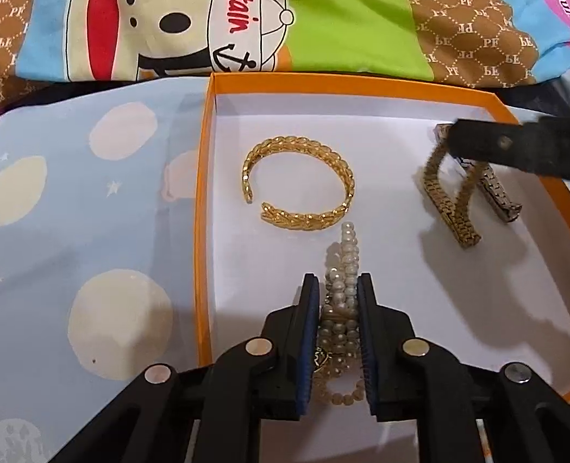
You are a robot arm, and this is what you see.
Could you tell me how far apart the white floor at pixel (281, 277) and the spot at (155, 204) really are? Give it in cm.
Roughly 7.3 centimetres in a straight line.
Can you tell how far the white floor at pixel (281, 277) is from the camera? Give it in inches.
5.6 inches, roughly.
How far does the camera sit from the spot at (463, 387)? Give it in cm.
Approximately 6.0 centimetres.
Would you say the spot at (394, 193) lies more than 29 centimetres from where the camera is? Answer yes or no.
No
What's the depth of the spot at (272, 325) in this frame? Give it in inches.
3.7 inches from the camera.
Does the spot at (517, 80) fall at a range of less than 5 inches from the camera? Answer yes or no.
No
